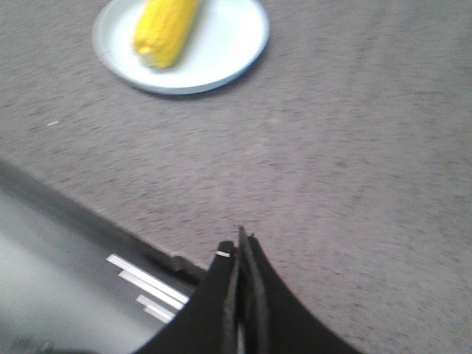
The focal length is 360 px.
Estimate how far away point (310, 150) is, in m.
0.348
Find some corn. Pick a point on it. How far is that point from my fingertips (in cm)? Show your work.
Where the fingertips would meet: pixel (242, 268), depth ~ 11.7 cm
Corn: pixel (164, 23), depth ~ 36.5 cm
Ahead = object depth - fingertip depth = 36.5 - 11.7 = 24.8 cm
Right of the fingertips ~ -7.2 cm
Down from the fingertips ~ -17.6 cm
Distance = sqrt(ahead**2 + right**2 + down**2) = sqrt(24.8**2 + (-7.2)**2 + (-17.6)**2) = 31.3 cm
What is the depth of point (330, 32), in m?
0.442
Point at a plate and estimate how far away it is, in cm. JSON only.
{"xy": [228, 37], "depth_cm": 42.6}
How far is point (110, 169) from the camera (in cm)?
32.7
